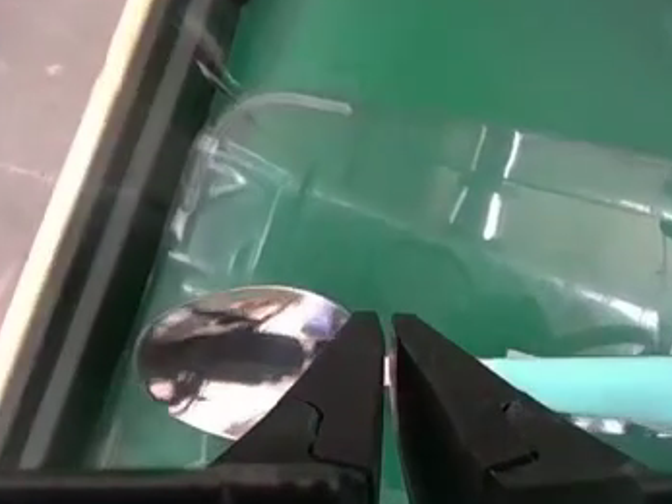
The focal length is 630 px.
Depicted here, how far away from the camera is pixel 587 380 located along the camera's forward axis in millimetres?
127

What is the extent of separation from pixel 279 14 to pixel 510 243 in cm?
9.1

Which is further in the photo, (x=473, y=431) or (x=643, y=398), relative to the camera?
(x=643, y=398)

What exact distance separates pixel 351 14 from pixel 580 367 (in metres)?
0.109

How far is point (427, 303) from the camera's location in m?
0.155

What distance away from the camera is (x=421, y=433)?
8.2cm

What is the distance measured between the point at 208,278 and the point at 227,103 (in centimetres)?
4.9

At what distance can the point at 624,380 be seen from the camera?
124mm

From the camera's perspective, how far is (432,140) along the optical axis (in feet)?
0.530

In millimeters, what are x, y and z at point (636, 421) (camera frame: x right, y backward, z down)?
(61, -129, 34)

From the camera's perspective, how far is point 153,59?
16.8cm

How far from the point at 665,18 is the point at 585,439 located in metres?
0.131

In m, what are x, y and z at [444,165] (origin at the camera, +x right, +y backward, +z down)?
(0.028, -0.159, -0.022)

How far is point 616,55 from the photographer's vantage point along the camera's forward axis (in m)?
0.155

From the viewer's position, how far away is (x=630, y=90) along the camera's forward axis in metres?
0.153

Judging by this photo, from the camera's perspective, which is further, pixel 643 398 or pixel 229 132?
pixel 229 132

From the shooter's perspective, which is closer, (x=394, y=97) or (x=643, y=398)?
(x=643, y=398)

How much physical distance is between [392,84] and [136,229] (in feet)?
0.259

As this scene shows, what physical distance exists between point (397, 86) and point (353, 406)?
0.114m

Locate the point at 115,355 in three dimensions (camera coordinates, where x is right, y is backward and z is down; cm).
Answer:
(-6.1, -17.2, 2.8)

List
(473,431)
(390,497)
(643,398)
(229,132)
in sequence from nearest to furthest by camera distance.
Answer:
(473,431)
(643,398)
(390,497)
(229,132)

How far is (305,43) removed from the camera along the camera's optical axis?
0.173 m

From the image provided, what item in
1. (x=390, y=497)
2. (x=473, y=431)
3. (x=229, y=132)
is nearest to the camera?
(x=473, y=431)
